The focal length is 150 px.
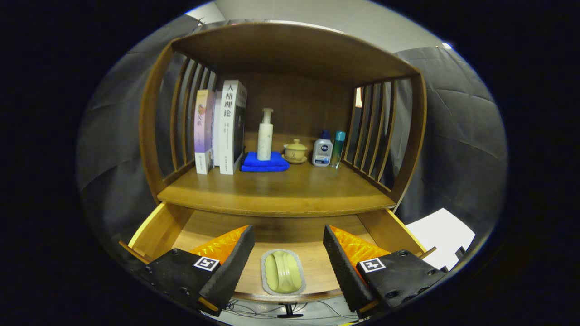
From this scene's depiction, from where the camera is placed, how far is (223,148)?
0.320 meters

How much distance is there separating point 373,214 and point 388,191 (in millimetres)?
76

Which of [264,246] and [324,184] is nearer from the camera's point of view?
[264,246]

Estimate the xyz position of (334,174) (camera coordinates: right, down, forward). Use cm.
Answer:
(11.8, 2.0, 42.5)

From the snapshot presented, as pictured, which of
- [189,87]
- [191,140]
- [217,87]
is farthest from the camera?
[217,87]

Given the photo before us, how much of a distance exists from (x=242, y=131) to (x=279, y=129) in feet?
0.439

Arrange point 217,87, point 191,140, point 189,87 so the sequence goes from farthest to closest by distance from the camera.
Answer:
point 217,87
point 191,140
point 189,87

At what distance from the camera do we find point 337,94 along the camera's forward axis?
1.581 feet

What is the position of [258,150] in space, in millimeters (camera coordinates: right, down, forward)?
(-107, -65, 436)

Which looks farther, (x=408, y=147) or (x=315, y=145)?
(x=315, y=145)

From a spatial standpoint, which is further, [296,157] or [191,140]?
[296,157]

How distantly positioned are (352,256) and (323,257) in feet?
0.701

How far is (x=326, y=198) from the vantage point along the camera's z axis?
0.292 meters

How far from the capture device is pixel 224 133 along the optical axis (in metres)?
0.308

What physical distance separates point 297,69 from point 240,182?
1.384ft

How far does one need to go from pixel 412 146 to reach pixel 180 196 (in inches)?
18.94

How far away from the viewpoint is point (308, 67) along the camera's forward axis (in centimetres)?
34.7

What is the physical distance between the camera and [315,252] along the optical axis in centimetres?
25.6

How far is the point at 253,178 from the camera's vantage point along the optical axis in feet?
1.130

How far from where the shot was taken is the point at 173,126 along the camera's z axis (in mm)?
235

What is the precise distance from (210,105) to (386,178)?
1052mm

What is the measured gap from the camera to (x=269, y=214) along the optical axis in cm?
23.2

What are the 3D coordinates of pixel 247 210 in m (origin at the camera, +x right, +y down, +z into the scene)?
(-0.077, 0.078, 0.227)
